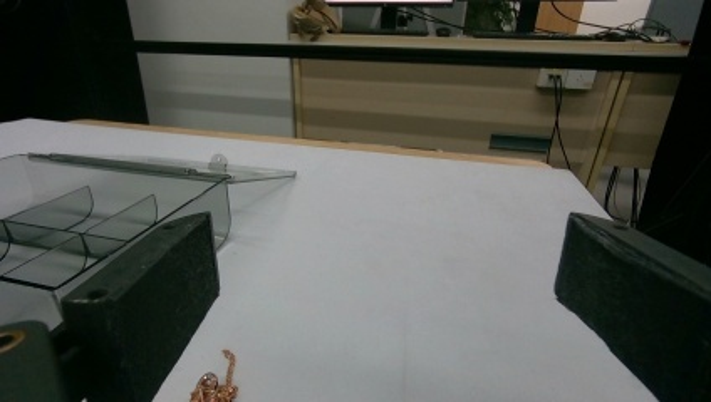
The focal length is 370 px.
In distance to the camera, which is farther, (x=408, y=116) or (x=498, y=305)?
(x=408, y=116)

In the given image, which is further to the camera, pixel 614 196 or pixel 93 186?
pixel 614 196

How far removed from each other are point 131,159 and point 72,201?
0.155 m

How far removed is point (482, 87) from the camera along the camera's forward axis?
125.5 cm

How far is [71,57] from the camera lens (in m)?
1.125

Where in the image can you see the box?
[76,230]

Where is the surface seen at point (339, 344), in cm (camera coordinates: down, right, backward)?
(6.8, -0.7, -17.3)

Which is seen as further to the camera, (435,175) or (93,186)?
(435,175)

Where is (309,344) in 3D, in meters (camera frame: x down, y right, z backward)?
(0.068, -0.022, -0.172)

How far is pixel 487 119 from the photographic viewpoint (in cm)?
129.6

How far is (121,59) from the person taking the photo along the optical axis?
1278mm

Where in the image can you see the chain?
(213, 384)

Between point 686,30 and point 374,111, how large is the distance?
1.336m

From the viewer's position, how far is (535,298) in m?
0.206

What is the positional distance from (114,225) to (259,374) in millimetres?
146

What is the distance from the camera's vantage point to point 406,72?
1.300 m

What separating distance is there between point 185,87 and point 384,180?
1.437 metres

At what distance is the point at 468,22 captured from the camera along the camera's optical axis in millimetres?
1689

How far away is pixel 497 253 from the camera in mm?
248
